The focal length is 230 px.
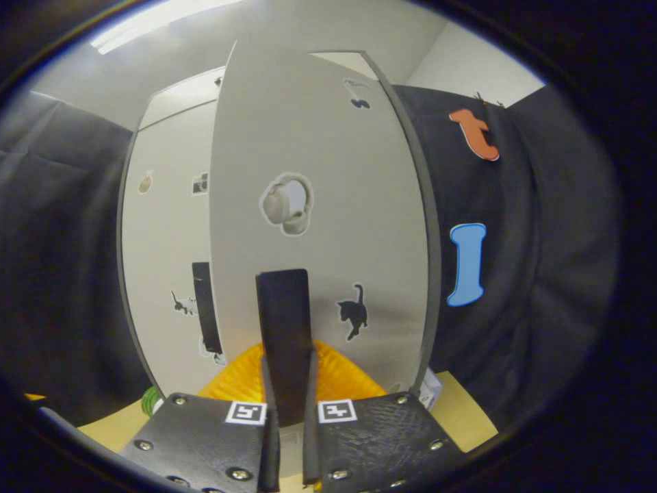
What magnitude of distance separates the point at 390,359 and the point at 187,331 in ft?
0.996

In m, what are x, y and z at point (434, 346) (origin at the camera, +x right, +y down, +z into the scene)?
(0.409, 0.407, 0.667)

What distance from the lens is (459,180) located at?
598 millimetres

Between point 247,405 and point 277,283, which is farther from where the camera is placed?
point 277,283

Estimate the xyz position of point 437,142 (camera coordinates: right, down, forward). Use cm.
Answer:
(38.7, -39.5, 60.1)

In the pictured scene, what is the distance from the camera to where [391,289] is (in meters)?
0.243

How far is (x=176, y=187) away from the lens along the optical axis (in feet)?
0.882

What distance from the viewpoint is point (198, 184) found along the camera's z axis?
26.8 cm

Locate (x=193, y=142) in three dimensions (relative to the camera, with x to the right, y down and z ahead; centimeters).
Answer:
(-21.1, -19.9, 27.0)

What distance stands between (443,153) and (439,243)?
1.791 ft

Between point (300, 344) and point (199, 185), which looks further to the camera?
point (199, 185)

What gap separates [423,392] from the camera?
0.353 m

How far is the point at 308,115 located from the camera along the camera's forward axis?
0.222 metres

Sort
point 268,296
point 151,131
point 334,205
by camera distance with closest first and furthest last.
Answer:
1. point 268,296
2. point 334,205
3. point 151,131

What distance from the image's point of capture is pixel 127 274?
0.876 feet

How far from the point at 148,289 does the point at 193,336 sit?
0.394ft

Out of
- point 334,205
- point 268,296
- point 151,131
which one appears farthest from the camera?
point 151,131

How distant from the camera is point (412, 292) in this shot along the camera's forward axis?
0.831 ft

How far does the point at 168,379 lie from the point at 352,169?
0.540 metres

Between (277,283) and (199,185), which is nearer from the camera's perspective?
(277,283)

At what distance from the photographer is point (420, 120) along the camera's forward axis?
1.996 ft

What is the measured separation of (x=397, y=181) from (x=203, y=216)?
0.860 feet

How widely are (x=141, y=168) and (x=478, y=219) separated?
0.903 meters
